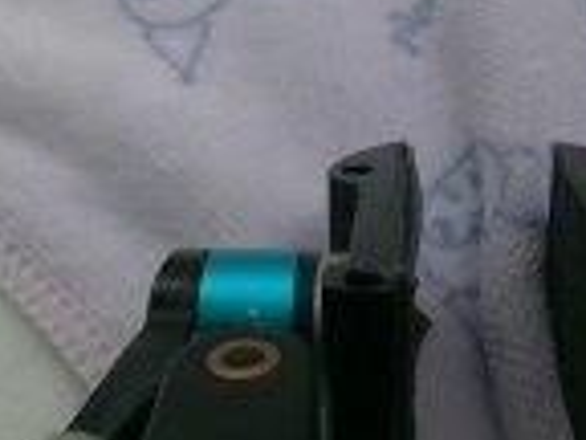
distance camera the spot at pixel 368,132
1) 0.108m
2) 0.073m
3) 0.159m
1)

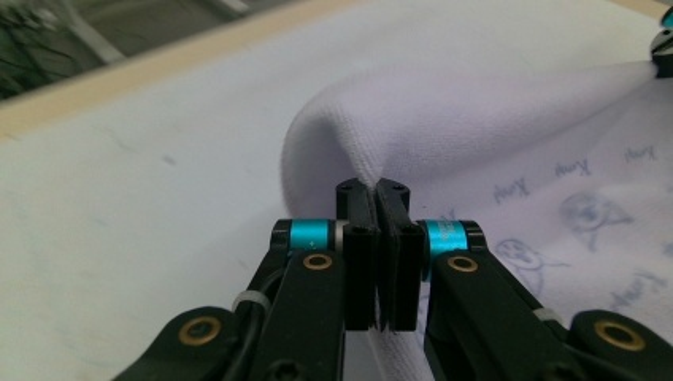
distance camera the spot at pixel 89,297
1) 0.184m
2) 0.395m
1)

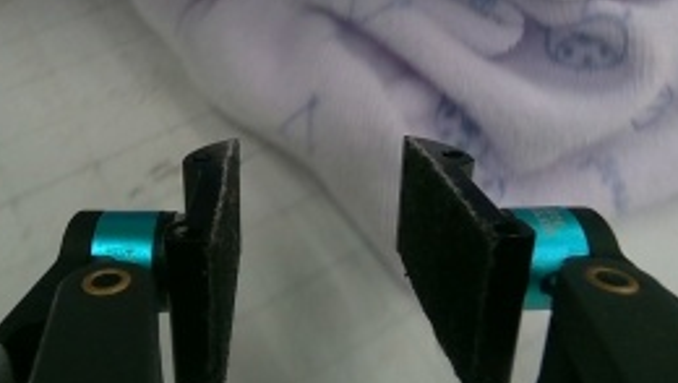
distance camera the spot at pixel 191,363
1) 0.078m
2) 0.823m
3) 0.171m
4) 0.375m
1)

